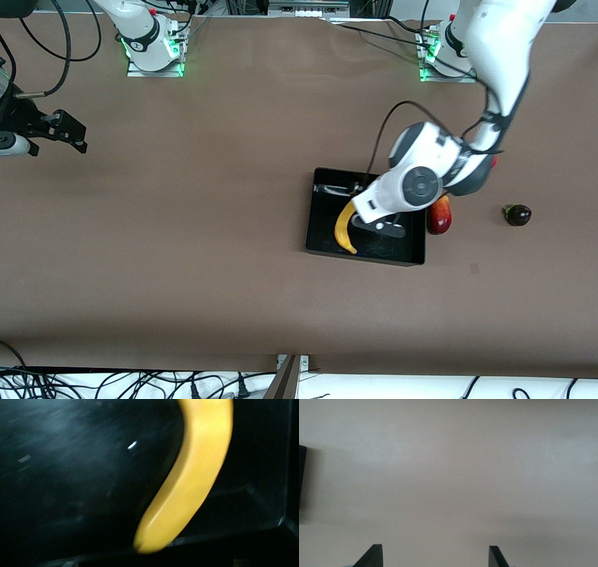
side-to-side offset of the banana at (191,450) from fingertips
Roughly is fine.
Answer:
right by 1 inch
Give the up/down error between the gripper's forward axis and the banana at (191,450), measured in the wrist camera view. Roughly is fine.
Answer:
up by 3 inches
Ignoring left-right and up-down, how far ahead of the fingers along the tool axis is the banana at (191,450)? Roughly is fine.
Answer:
around 2 inches
